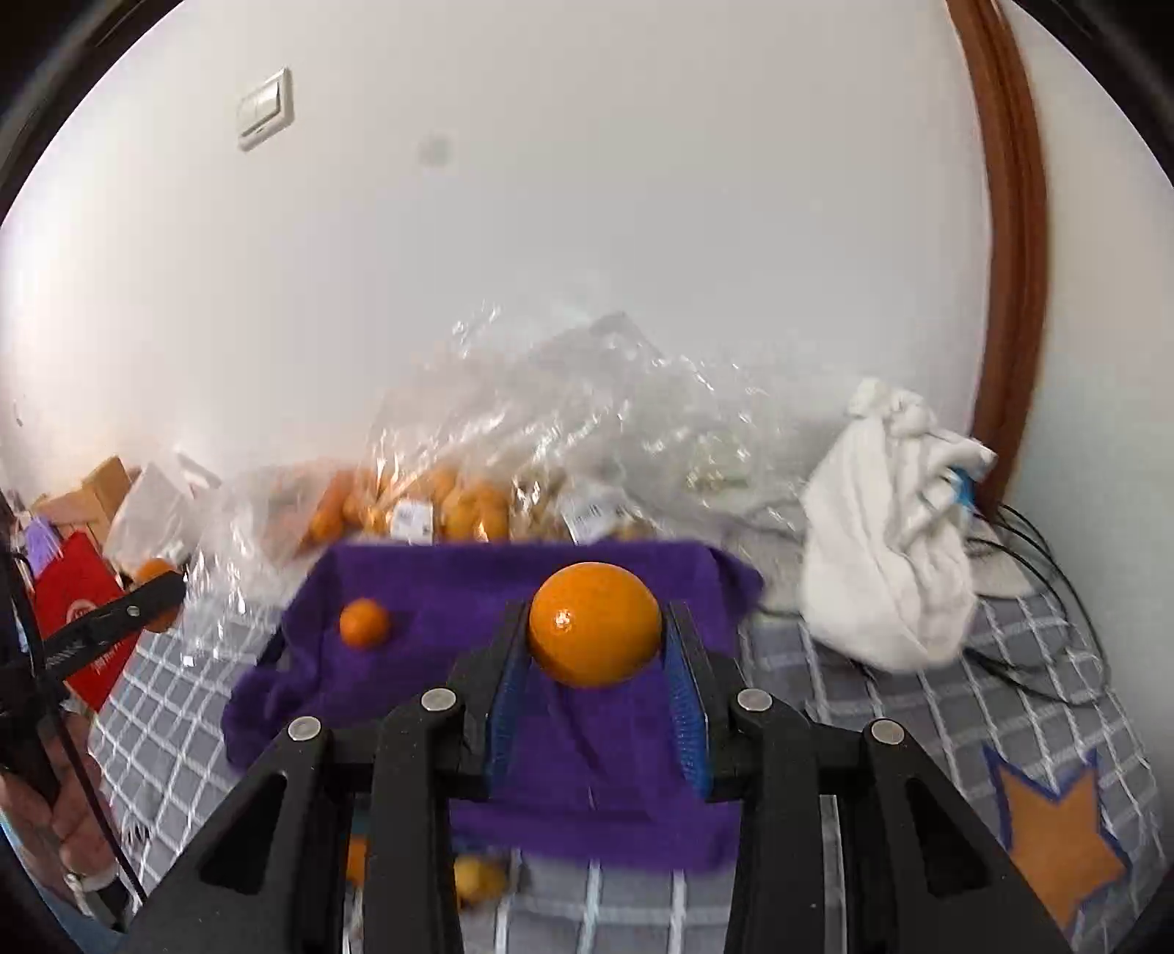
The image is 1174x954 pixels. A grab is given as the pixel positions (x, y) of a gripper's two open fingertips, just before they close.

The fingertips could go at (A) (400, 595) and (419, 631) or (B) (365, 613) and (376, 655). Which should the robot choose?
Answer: B

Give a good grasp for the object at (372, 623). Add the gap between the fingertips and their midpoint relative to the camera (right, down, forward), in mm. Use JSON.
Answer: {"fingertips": [[332, 665], [404, 600]], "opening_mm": 83, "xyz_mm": [-177, 103, 309]}

